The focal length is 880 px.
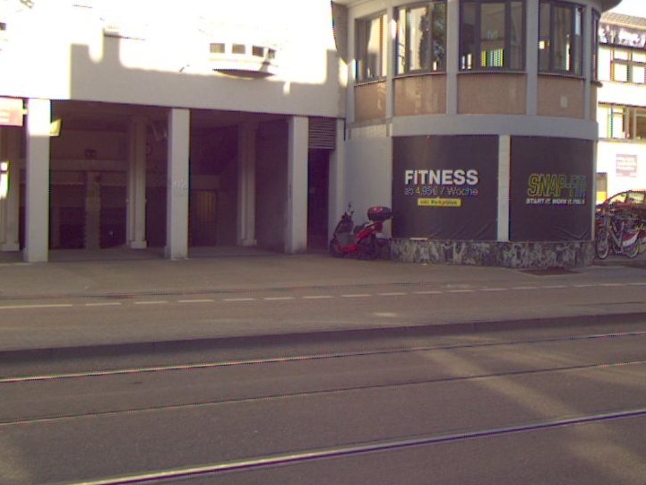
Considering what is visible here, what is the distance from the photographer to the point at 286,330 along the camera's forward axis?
9.62 meters

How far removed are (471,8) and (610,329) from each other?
37.0 ft

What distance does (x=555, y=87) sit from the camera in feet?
67.4

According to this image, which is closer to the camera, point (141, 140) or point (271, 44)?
point (271, 44)

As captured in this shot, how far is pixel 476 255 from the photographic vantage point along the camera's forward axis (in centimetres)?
2035

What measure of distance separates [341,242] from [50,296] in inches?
384

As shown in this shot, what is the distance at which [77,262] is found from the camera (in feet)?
60.1

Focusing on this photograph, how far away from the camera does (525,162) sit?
66.7 feet

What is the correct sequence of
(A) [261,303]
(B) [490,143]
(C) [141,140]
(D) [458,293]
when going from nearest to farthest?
(A) [261,303] < (D) [458,293] < (B) [490,143] < (C) [141,140]

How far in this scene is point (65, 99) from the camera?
2231cm

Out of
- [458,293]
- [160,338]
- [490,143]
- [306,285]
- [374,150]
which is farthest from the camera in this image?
[374,150]

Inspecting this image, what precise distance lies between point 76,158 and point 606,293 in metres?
18.1

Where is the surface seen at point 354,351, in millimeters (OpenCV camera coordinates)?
(309, 1050, 8937)

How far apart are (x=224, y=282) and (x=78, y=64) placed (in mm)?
6885

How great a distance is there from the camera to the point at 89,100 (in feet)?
72.3

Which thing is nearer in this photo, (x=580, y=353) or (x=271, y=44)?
(x=580, y=353)

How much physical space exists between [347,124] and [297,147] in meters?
1.53

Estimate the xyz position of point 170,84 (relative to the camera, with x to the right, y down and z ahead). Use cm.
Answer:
(-362, -361, 2072)

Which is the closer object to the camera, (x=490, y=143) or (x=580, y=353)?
(x=580, y=353)

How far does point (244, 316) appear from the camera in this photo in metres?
10.3

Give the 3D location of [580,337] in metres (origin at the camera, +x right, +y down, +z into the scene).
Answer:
(2.93, 1.03, 10.17)

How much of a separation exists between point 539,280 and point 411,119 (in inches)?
235

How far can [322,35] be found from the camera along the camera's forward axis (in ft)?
74.8
